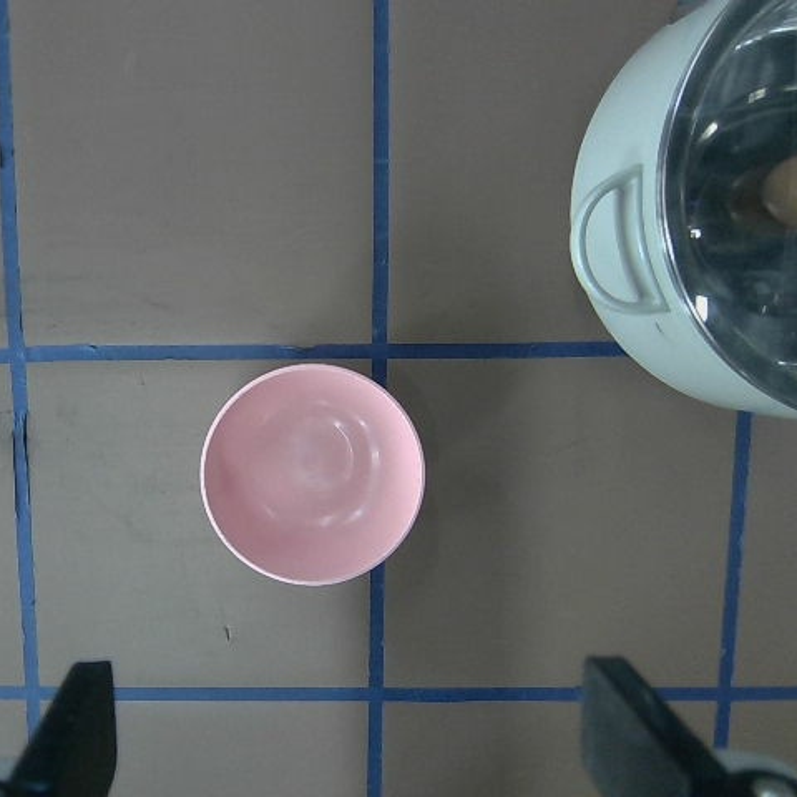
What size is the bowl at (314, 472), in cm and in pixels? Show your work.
True size ≈ 13.4 cm
Edges: (201, 474), (424, 474)
Apparent size = 424 - 201 = 223 px
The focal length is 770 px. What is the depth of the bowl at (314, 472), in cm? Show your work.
Distance from the camera = focal length * true size / apparent size = 770 * 13.4 / 223 = 46.3 cm
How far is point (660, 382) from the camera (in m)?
0.503
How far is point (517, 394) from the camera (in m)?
0.507
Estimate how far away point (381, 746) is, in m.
0.539
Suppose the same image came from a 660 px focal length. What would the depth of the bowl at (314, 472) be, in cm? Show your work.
Distance from the camera = focal length * true size / apparent size = 660 * 13.4 / 223 = 39.7 cm
